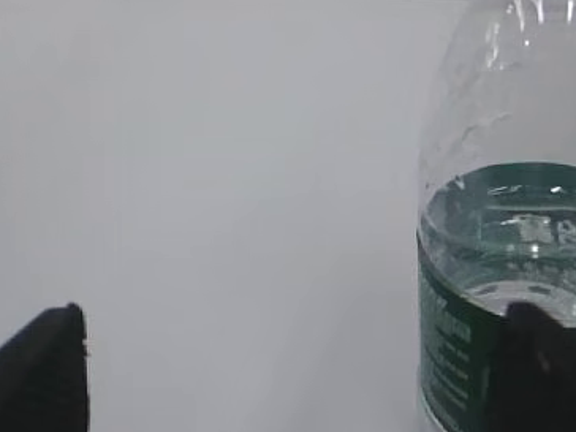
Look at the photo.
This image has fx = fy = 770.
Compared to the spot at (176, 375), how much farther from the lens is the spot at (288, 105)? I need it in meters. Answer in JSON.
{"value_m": 0.128}
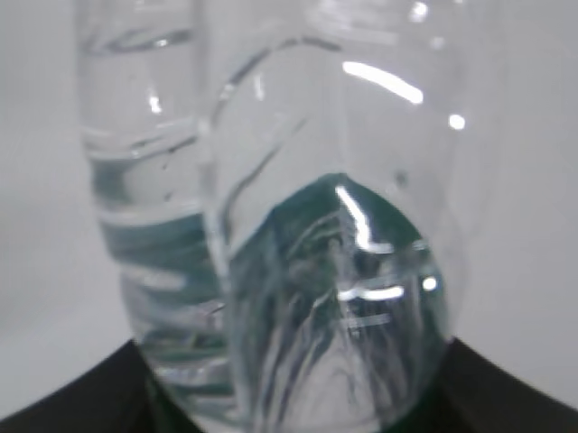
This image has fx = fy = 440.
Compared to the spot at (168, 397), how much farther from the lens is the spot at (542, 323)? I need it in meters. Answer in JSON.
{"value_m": 0.216}
